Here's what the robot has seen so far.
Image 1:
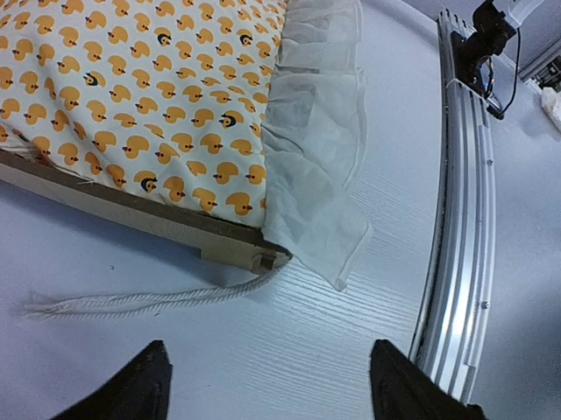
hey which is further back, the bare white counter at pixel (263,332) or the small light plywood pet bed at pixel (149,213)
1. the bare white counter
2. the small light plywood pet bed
1
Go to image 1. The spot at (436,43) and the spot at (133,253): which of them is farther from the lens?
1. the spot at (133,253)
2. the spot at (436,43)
2
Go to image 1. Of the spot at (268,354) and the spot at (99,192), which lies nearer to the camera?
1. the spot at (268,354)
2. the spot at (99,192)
2
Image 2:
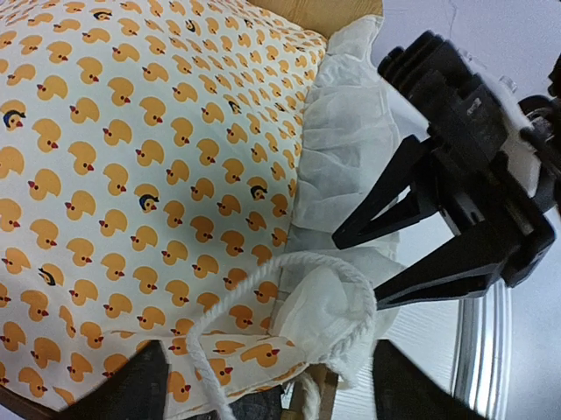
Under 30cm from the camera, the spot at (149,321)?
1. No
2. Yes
2
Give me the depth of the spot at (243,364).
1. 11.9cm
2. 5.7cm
1
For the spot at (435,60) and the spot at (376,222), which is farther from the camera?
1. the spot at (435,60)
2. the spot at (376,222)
2
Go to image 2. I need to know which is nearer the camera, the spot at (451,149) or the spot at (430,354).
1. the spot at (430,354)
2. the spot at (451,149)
2
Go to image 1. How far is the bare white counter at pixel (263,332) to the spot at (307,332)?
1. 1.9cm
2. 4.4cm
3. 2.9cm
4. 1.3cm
2
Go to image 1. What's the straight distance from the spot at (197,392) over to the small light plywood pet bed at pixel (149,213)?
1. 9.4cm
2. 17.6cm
2
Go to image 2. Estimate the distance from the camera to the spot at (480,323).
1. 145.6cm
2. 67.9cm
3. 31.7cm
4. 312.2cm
3
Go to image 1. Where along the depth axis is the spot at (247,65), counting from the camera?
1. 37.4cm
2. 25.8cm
2
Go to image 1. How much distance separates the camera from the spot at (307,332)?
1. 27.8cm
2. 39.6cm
1
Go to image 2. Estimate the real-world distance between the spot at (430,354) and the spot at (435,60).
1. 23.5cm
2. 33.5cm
2
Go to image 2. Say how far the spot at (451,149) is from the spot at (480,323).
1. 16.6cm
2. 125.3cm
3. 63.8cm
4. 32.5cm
4
